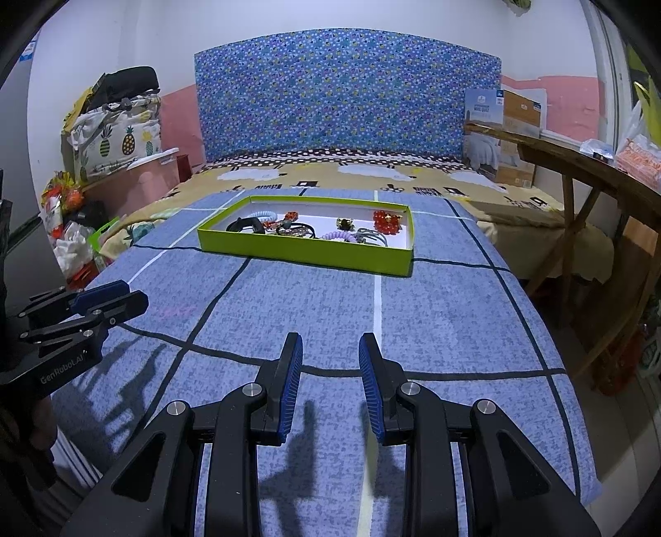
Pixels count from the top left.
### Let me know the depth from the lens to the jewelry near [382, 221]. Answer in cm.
36.2

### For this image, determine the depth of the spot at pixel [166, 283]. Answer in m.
0.265

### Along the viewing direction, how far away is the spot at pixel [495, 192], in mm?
875

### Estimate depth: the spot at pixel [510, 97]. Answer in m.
0.758

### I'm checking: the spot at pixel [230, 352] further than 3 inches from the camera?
yes

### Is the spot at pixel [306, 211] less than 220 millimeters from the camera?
no

